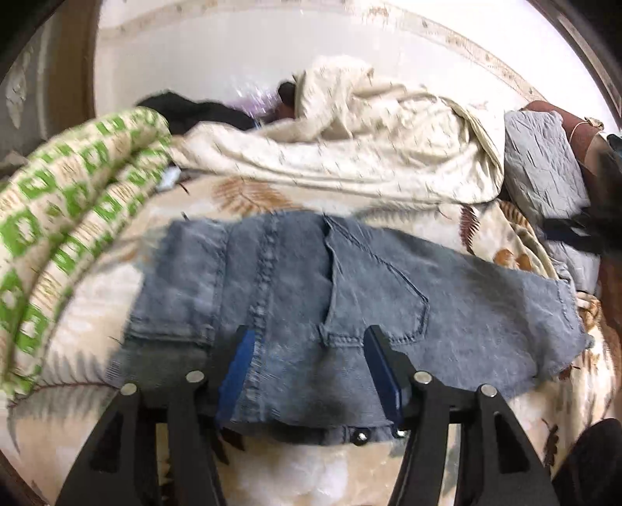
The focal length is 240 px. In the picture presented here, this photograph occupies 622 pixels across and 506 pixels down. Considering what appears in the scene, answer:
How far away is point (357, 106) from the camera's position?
1.437 feet

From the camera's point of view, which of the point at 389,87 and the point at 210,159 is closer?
the point at 210,159

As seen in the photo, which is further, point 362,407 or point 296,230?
point 296,230

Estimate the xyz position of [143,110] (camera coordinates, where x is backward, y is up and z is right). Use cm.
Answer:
(-25.6, 25.6, -26.7)

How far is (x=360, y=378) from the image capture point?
0.137m

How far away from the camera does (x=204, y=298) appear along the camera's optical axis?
148mm

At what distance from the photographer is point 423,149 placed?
1.545 feet

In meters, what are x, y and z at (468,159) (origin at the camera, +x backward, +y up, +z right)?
(-0.469, 0.279, 0.419)

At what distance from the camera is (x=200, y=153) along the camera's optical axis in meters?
0.368

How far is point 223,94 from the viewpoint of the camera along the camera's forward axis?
653 millimetres

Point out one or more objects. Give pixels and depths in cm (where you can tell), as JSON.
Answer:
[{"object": "rolled green-and-cream blanket", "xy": [58, 218]}, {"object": "crumpled cream blanket", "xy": [350, 148], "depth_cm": 45.9}, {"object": "leaf-print bedspread", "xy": [253, 195], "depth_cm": 36.0}, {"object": "grey pillow", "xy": [540, 156]}]

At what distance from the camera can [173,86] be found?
602 mm

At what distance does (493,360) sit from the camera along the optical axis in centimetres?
16.2

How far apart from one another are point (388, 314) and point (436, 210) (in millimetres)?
338

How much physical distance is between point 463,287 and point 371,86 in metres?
0.492

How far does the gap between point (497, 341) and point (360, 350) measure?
161 millimetres

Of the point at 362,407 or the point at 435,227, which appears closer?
the point at 362,407

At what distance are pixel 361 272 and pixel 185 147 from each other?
389 millimetres
